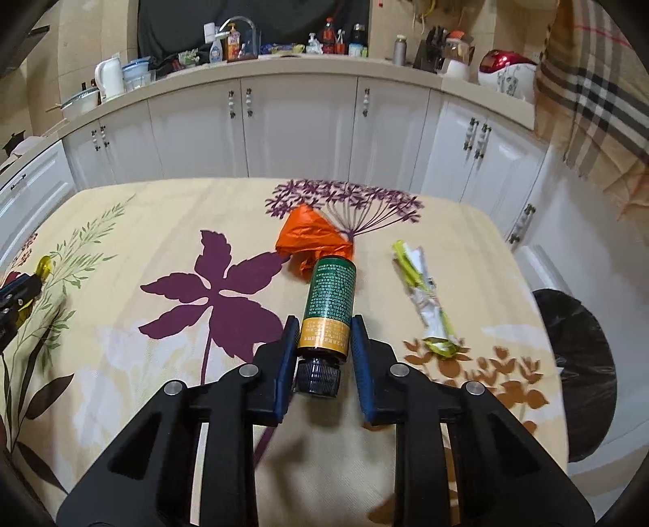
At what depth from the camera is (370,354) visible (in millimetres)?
85

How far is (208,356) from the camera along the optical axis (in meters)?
0.134

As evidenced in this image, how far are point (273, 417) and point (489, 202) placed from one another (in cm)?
76.0

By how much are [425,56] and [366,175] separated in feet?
2.527

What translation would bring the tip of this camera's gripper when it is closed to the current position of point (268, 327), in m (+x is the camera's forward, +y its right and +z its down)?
(0.024, -0.038, 0.006)

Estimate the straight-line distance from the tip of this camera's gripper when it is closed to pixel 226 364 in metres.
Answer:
0.066

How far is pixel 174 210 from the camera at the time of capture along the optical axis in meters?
0.244

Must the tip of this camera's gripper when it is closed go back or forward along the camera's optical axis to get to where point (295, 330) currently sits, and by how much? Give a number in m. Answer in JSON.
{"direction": "back", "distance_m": 0.026}

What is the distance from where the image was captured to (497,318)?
157mm

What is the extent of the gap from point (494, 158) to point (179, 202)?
752mm

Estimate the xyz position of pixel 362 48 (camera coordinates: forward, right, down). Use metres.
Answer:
(1.015, 0.209, -1.203)

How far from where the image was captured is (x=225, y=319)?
0.155 meters

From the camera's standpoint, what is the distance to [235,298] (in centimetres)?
16.8

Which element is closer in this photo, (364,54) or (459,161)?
(459,161)

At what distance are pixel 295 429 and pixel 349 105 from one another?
978 mm

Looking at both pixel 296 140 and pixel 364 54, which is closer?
pixel 296 140

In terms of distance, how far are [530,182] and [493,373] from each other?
1.799 ft

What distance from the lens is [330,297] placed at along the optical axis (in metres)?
0.111

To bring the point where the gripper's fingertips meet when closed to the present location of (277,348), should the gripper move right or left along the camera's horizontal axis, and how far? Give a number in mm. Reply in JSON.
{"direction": "left", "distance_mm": 19}

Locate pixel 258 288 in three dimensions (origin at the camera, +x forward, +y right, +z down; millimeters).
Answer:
(175, -48, 20)

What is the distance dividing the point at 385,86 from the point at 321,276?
0.940 m

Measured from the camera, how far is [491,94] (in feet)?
1.517

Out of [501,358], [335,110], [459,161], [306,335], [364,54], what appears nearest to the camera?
[306,335]

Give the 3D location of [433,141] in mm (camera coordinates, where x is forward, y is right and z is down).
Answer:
(896, 454, -505)

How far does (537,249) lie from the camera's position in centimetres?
42.5

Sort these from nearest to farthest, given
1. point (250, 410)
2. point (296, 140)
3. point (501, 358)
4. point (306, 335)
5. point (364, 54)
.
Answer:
point (250, 410)
point (306, 335)
point (501, 358)
point (296, 140)
point (364, 54)

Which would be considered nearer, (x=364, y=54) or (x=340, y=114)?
(x=340, y=114)
